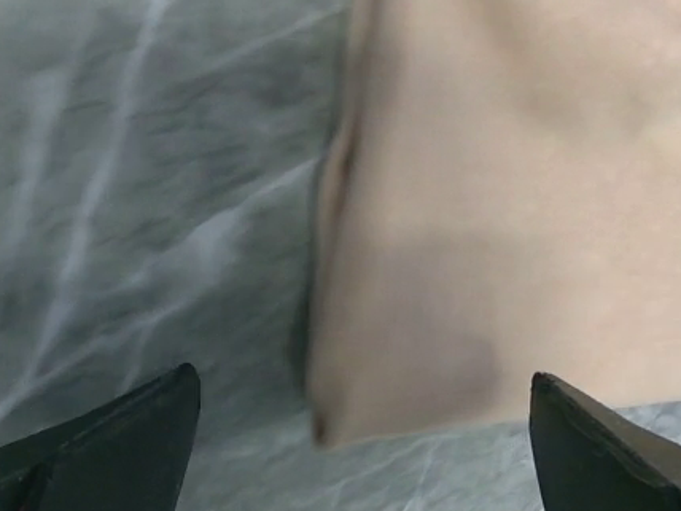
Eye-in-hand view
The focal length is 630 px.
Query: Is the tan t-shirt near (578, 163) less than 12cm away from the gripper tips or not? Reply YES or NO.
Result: YES
